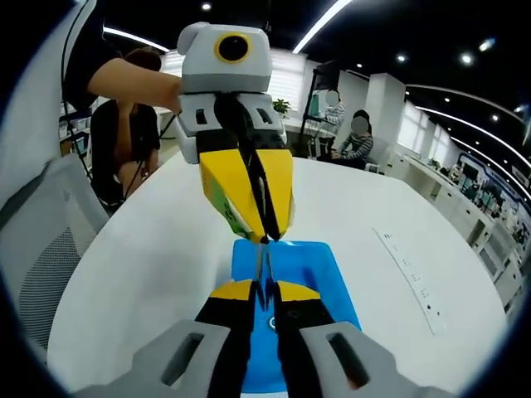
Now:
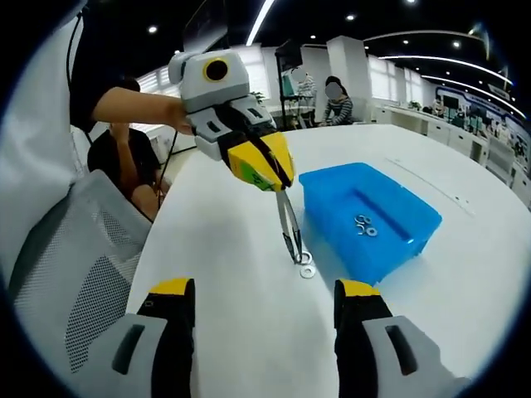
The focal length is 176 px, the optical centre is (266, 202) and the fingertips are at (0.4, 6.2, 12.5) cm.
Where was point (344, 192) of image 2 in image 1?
[295, 269]
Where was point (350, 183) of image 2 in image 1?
[306, 261]
